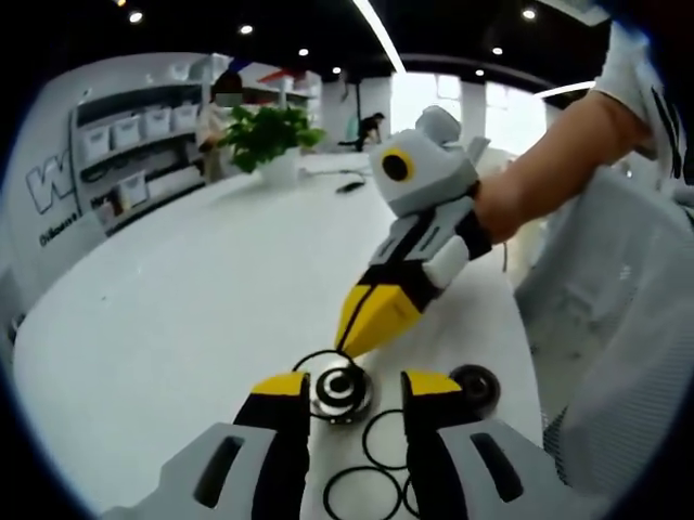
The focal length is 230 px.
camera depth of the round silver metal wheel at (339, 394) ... 124 millimetres
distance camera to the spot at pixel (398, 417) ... 125 millimetres
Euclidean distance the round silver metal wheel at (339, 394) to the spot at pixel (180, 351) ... 162 millimetres
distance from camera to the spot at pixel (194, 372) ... 149 millimetres
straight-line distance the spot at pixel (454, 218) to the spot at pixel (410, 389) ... 109 millimetres
